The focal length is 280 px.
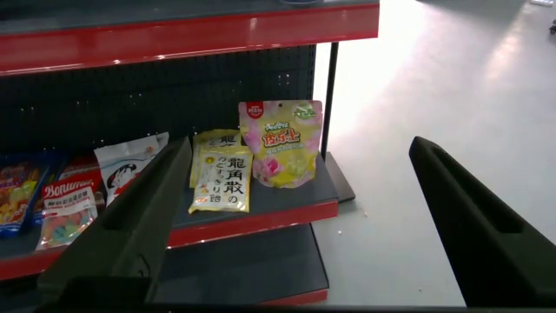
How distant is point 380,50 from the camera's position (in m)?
2.030

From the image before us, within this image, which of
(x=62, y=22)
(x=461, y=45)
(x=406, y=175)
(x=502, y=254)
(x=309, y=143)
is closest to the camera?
(x=502, y=254)

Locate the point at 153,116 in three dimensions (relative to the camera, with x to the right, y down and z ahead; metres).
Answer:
(-0.332, -0.110, 0.758)

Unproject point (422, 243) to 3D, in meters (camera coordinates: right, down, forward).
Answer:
(0.545, 0.328, 1.088)

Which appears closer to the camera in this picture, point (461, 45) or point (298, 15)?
point (298, 15)

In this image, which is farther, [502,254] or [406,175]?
[406,175]

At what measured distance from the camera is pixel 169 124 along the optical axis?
78.6 centimetres

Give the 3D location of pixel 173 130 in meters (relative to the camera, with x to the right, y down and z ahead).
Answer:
(-0.295, -0.074, 0.801)

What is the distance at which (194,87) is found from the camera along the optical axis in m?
0.726

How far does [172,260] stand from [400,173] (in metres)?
1.028

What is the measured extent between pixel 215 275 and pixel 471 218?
962 millimetres

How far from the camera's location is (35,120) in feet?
2.294

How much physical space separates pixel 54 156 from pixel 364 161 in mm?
1181

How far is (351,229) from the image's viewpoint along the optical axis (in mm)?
1131

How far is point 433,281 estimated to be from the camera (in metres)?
0.994

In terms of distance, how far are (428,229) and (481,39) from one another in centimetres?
181.8

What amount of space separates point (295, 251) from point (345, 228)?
25.6cm

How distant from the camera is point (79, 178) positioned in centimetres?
66.0

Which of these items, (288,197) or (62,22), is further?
(288,197)

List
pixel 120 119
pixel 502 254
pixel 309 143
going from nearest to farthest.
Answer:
1. pixel 502 254
2. pixel 309 143
3. pixel 120 119

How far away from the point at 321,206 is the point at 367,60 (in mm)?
1578

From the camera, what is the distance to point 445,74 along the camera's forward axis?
186.0cm

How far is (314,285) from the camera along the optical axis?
916mm
